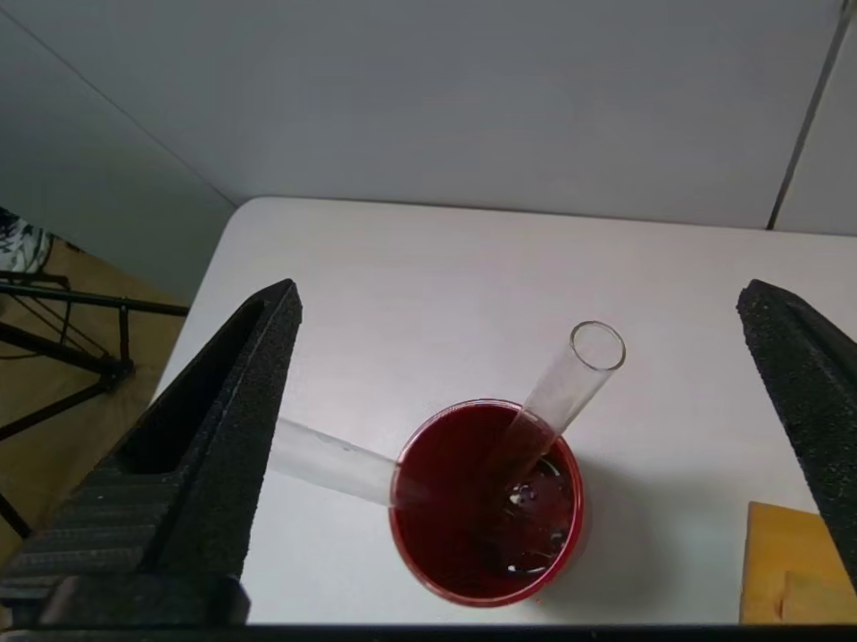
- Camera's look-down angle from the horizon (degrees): 60 degrees
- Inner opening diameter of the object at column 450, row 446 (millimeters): 75 mm
